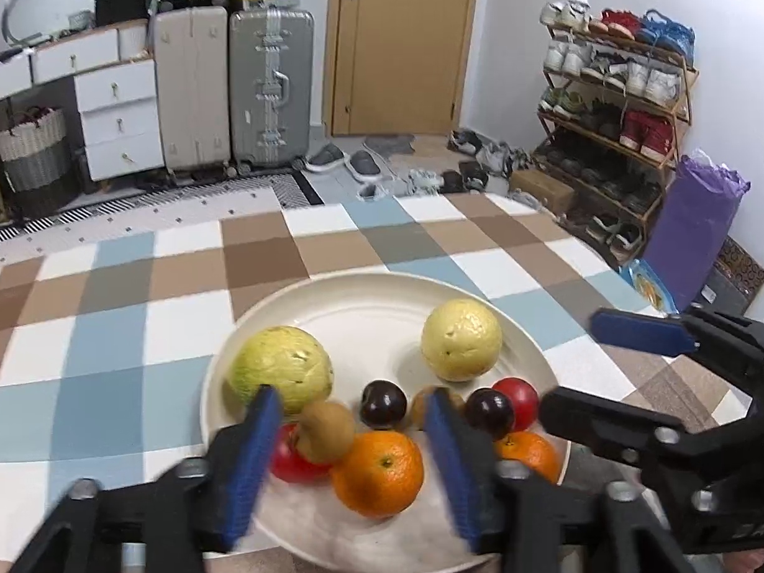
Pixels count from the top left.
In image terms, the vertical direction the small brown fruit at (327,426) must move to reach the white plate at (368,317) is up.
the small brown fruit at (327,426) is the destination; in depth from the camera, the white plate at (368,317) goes closer
